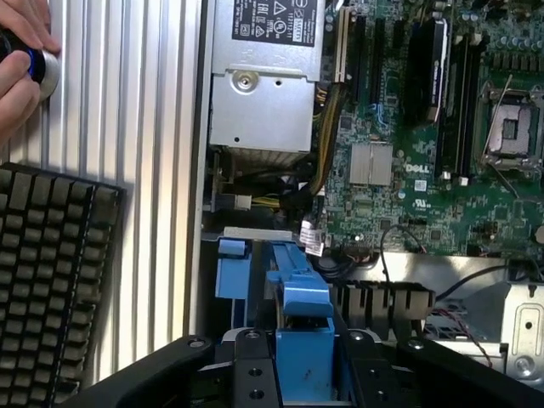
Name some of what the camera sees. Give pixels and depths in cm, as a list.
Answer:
- blue carrier (302, 297): 12.1 cm
- blue bay rail (231, 268): 21.9 cm
- black keyboard (51, 272): 33.6 cm

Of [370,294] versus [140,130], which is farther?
[140,130]

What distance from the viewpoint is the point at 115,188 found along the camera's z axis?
35.0 cm

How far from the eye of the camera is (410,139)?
0.36 m

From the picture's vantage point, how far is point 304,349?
0.11m

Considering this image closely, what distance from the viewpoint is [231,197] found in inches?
9.36

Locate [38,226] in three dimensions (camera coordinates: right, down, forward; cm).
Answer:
(-23.7, 1.9, 33.7)

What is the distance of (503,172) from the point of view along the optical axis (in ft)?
1.21

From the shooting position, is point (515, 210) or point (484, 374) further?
point (515, 210)

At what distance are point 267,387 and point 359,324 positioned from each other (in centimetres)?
23.2

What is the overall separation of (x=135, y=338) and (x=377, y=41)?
1.397ft

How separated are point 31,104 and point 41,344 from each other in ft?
0.81

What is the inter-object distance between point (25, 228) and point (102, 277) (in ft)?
0.30

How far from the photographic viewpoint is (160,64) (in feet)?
1.20

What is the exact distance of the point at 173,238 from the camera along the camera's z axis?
1.237ft

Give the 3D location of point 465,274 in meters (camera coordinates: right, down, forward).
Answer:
(0.224, 0.077, 0.384)

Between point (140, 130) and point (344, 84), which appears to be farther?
point (140, 130)

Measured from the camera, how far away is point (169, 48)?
366mm
